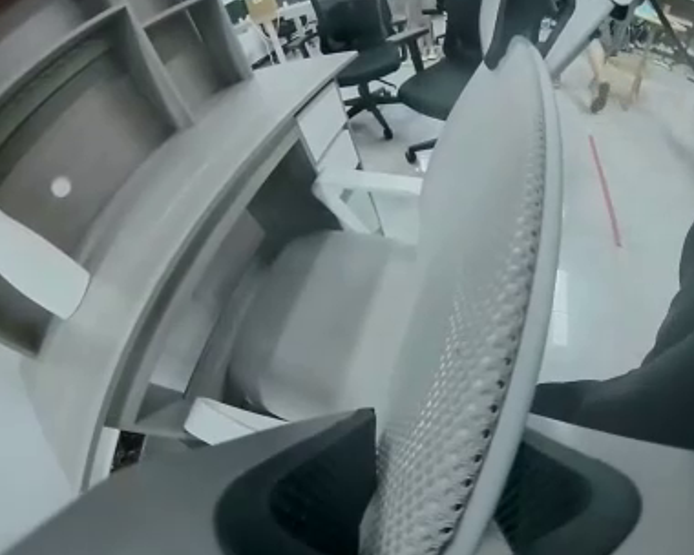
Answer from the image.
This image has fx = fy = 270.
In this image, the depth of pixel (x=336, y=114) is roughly 714 mm.
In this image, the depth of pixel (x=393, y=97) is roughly 1757 mm.
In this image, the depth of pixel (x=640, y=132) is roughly 1075 mm.
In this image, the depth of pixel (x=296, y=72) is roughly 663 mm.
